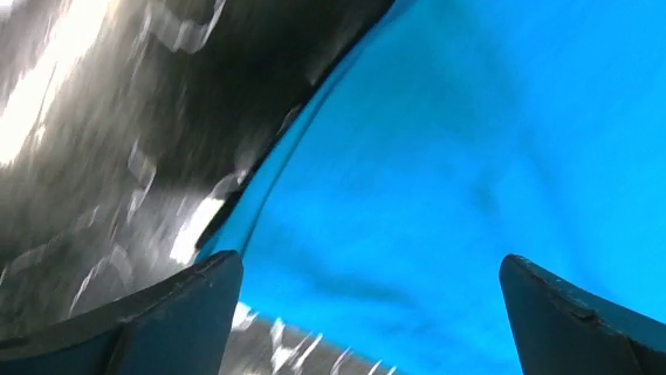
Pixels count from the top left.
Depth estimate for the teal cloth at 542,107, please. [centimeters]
18.2 cm
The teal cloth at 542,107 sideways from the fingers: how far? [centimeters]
6.8 cm right
